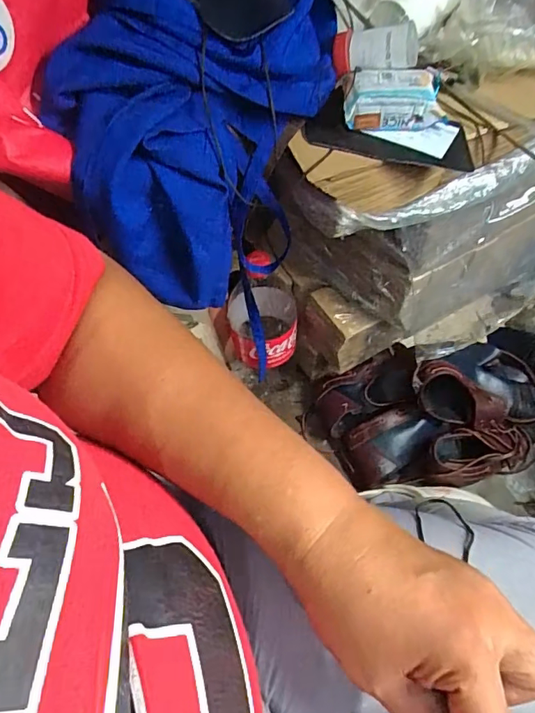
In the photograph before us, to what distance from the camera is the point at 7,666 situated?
0.12 m

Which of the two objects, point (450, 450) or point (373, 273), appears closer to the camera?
point (373, 273)

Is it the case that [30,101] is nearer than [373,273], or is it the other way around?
[30,101]

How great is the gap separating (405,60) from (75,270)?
0.35 m

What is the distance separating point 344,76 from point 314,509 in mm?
391

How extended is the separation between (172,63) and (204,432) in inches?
12.41

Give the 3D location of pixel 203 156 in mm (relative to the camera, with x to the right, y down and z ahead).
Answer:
(-55, -170, 424)

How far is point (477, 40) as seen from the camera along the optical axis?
46.1 centimetres

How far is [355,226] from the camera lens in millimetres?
455

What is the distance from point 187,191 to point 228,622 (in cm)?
33.3

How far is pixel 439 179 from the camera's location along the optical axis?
0.48 meters

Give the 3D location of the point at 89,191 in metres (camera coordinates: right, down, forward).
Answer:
(-0.143, -0.132, 0.402)

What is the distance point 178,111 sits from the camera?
0.42 meters

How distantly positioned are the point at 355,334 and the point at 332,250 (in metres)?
0.11

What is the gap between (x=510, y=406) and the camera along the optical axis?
725 millimetres

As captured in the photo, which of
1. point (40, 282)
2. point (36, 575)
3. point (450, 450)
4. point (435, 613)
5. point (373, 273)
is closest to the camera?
point (36, 575)

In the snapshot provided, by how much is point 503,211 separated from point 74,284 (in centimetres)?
44.0

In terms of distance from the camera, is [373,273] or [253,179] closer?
[253,179]

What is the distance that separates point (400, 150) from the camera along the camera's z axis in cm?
44.2

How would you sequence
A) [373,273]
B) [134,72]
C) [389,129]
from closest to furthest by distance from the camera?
1. [134,72]
2. [389,129]
3. [373,273]

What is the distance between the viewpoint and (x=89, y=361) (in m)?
0.25

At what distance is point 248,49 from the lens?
0.42m

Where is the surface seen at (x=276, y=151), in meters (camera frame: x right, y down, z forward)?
(0.009, -0.186, 0.455)
